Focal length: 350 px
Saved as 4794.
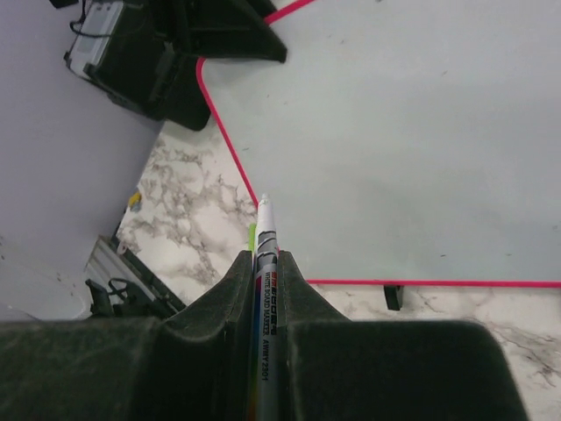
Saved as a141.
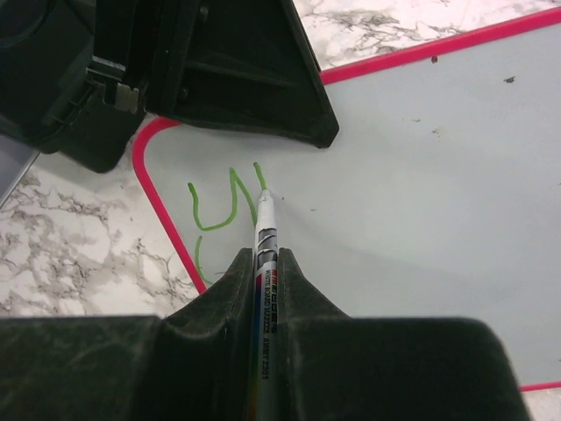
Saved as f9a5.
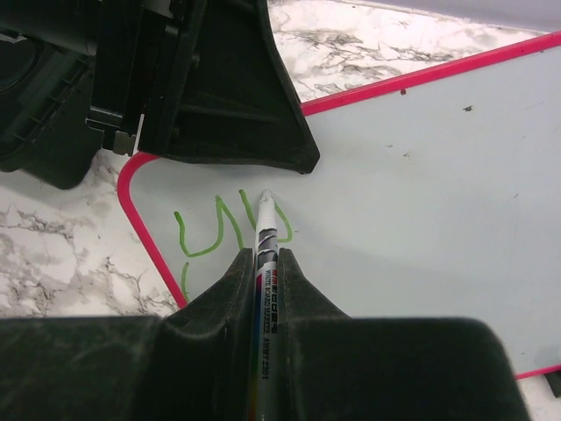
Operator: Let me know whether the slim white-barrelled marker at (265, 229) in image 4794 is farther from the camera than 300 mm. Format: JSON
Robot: {"answer": false}
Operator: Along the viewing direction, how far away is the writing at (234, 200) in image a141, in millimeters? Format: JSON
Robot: {"answer_mm": 186}
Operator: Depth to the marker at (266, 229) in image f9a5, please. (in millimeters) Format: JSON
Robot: {"answer_mm": 153}
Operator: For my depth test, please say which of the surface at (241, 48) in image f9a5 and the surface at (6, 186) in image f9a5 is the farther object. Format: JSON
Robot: {"answer": "surface at (6, 186) in image f9a5"}
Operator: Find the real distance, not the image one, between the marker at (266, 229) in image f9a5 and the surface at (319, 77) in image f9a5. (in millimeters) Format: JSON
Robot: {"answer_mm": 386}
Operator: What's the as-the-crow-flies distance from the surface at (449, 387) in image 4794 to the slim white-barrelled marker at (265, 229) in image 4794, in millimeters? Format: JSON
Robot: {"answer_mm": 120}
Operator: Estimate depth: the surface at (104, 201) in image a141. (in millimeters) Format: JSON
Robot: {"answer_mm": 465}
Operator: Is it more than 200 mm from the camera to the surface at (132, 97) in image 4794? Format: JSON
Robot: {"answer": true}
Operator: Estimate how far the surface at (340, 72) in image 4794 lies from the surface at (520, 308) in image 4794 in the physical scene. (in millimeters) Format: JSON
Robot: {"answer_mm": 264}
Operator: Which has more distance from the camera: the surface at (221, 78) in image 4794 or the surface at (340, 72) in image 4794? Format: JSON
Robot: {"answer": "surface at (221, 78) in image 4794"}
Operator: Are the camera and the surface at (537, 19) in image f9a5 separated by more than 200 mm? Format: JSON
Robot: {"answer": true}
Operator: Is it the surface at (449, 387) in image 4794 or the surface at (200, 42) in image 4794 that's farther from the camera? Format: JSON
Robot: {"answer": "surface at (200, 42) in image 4794"}
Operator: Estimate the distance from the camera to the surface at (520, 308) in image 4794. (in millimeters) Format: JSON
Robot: {"answer_mm": 308}
